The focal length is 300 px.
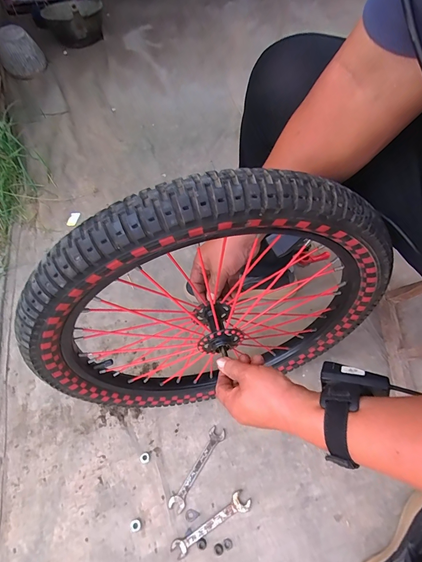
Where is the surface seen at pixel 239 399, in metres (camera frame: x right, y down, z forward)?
(0.033, 0.138, 0.356)

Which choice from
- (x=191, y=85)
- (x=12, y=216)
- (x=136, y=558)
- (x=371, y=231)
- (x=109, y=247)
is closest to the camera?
(x=109, y=247)

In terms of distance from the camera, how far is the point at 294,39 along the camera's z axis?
13.62 inches

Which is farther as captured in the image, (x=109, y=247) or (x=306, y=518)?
(x=306, y=518)

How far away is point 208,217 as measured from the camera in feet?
0.822

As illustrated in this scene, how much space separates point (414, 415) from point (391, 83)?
277mm

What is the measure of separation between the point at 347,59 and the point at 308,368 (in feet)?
1.851

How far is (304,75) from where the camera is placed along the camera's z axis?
33.1 centimetres

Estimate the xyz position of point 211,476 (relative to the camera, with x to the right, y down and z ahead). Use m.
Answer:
(0.002, 0.368, 0.573)

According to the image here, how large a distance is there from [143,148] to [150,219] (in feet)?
3.028

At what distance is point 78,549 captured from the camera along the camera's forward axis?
523mm

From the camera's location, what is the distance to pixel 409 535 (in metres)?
0.463

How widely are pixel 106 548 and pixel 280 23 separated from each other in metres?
1.661

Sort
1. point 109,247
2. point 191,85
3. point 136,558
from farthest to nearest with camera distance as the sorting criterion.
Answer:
1. point 191,85
2. point 136,558
3. point 109,247

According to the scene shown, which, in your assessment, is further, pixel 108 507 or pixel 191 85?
pixel 191 85

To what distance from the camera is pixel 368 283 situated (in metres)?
0.412

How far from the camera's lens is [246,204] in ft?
0.830

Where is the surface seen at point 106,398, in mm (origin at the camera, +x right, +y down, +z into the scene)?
(-175, 196, 506)

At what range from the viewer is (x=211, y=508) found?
548 millimetres

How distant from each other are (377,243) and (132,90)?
1.099 metres

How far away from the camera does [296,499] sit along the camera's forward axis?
21.70 inches

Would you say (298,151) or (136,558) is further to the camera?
(136,558)

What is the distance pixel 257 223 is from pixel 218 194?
0.047 m
